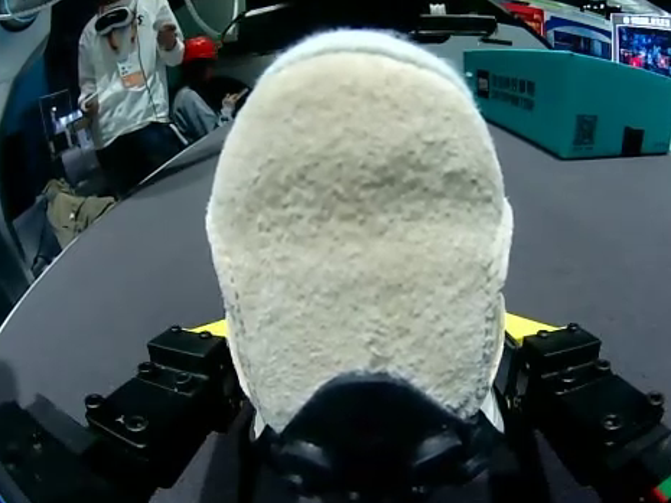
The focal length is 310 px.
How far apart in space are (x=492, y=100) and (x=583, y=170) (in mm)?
261

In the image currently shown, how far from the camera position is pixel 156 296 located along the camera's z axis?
0.619ft

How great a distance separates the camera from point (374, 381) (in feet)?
0.178

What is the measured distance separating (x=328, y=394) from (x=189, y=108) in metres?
1.824

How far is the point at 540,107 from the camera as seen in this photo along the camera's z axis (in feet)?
1.030

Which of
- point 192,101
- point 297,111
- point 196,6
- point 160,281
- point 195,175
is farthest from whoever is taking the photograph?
point 196,6

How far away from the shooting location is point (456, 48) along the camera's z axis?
2.000 m

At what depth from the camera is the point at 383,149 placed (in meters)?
0.050

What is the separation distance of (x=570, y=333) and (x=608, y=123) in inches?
15.59

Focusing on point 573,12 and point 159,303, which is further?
point 573,12

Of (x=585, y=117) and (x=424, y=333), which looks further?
(x=585, y=117)

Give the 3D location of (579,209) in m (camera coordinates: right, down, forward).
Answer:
(0.207, -0.028, 0.200)

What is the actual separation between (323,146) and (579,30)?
657.6cm

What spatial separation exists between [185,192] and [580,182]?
1.522 ft

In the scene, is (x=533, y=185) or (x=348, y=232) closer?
(x=348, y=232)

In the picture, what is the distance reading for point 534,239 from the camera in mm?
182

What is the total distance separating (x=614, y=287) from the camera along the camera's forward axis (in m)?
0.126

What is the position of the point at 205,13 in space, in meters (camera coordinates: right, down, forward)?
(-1.207, -1.931, 1.850)

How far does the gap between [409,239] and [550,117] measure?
398 millimetres

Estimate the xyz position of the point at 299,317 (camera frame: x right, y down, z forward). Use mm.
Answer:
(-7, 13, 57)

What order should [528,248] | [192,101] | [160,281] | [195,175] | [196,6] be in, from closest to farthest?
[528,248] < [160,281] < [195,175] < [192,101] < [196,6]

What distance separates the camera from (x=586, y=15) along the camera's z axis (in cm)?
294.1

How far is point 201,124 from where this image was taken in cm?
146.0
